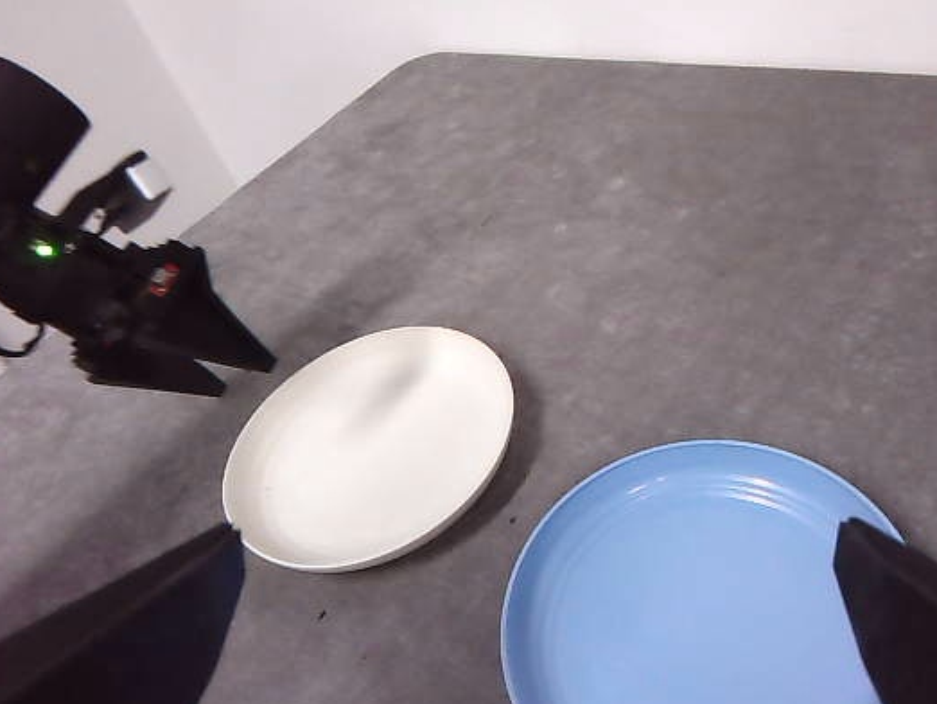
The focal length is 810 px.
(1) Across and up/down, how far is the blue plate at x=697, y=615 from where the TCP is pointing?
Solution: right: 8cm, down: 20cm
(2) How far to go forward till I'm level with the white plate at x=374, y=446?
Solution: 39cm
(3) Along the line the hand is pointing, how far ahead of the fingertips does the blue plate at x=697, y=615 lie?
Solution: 23cm
